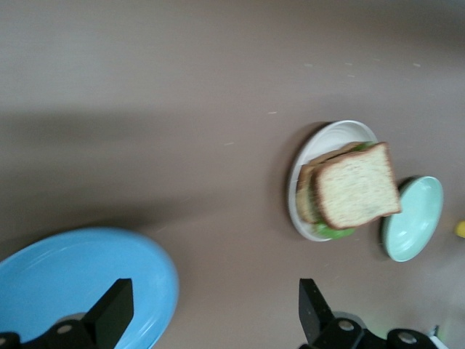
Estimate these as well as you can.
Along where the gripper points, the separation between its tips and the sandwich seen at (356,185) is 0.26m.
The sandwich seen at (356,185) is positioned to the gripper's right.
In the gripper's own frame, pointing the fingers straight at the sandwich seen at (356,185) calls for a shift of 0.19m right and 0.03m up.
